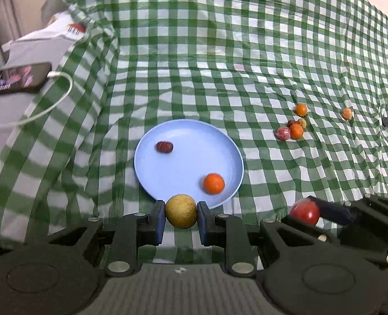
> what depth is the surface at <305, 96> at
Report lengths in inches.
22.9 inches
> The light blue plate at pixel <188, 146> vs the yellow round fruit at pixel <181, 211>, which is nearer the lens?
The yellow round fruit
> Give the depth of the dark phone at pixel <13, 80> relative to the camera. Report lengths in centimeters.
23.8 centimeters
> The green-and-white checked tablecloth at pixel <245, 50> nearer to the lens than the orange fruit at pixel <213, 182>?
Nope
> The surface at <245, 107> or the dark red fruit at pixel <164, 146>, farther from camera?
The surface at <245, 107>
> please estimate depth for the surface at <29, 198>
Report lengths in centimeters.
18.7 centimeters
